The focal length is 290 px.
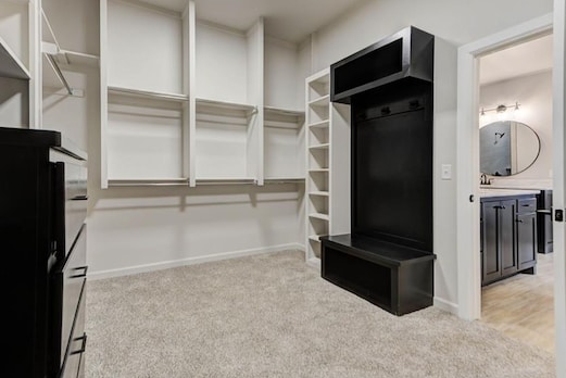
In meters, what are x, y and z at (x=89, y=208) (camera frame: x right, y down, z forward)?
(-2.02, 0.20, 2.93)

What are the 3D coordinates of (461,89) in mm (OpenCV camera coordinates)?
(1363, -772, 2371)

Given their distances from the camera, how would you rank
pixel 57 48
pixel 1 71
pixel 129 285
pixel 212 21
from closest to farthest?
1. pixel 1 71
2. pixel 57 48
3. pixel 129 285
4. pixel 212 21

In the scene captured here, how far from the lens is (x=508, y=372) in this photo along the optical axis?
5.83 ft

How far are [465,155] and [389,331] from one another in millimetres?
1428

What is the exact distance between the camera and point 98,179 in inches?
116

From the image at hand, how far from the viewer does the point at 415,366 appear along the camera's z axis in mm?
1780

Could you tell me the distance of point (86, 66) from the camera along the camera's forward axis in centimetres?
284

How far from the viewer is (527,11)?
6.71 ft

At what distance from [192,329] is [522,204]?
11.7ft

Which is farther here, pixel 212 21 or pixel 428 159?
pixel 212 21

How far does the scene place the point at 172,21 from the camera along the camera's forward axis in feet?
10.8

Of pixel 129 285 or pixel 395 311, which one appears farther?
pixel 129 285

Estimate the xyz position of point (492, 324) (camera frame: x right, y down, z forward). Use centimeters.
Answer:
(154, 100, 236)

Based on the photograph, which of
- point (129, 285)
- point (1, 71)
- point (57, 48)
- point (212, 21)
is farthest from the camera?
point (212, 21)

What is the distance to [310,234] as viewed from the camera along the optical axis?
3.68 m

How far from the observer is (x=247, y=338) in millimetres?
1996

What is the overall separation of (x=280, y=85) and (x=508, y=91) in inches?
154

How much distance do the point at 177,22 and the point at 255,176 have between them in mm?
2056

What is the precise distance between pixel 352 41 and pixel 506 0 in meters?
1.52

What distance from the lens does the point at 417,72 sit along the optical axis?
2.44 metres

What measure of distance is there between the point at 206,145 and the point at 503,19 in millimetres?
2956

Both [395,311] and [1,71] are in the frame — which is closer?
[1,71]
